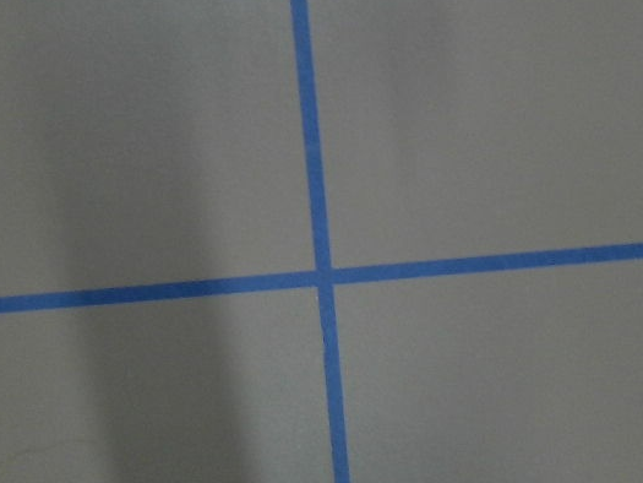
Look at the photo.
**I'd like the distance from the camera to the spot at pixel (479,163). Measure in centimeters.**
35.3

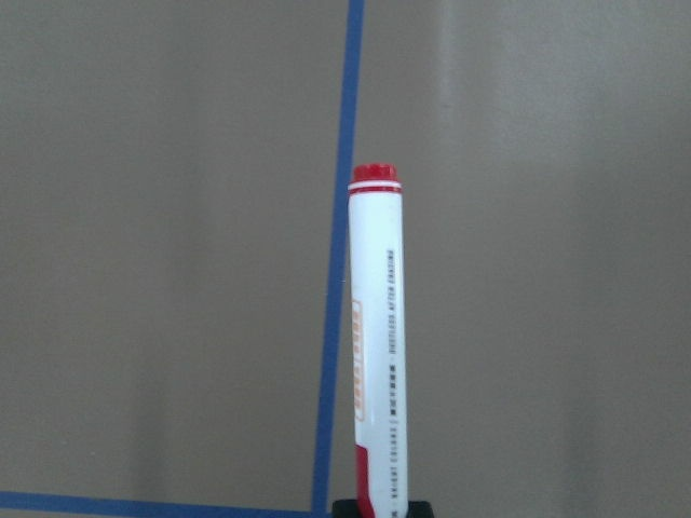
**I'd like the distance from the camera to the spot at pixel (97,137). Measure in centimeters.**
30.4

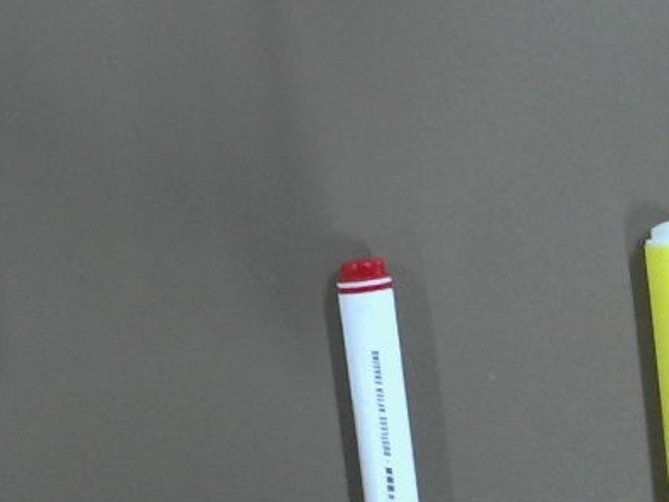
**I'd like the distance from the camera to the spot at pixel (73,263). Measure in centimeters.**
23.1

